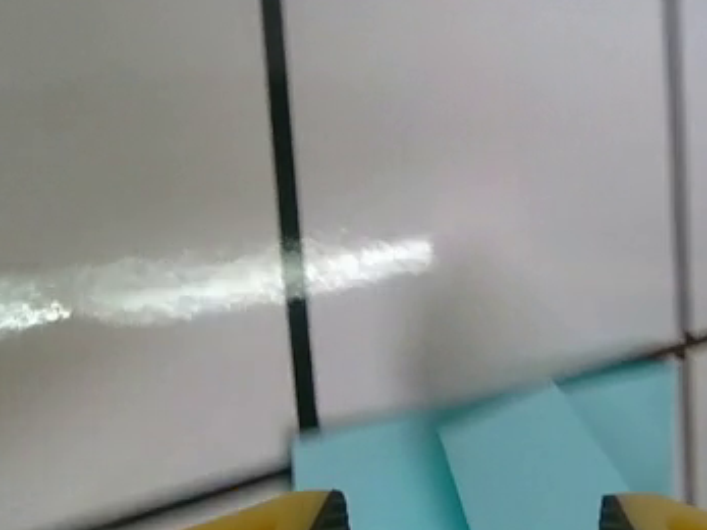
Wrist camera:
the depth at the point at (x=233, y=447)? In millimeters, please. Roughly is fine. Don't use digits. one hundred thirty millimetres
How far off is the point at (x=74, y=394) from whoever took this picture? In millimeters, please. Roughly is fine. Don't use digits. one hundred eighteen millimetres
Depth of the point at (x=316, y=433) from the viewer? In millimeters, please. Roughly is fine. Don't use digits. one hundred thirty-eight millimetres
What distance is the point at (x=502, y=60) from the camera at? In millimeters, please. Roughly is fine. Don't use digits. one hundred fifty-one millimetres
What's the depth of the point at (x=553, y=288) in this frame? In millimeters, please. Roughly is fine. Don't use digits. one hundred sixty-three millimetres
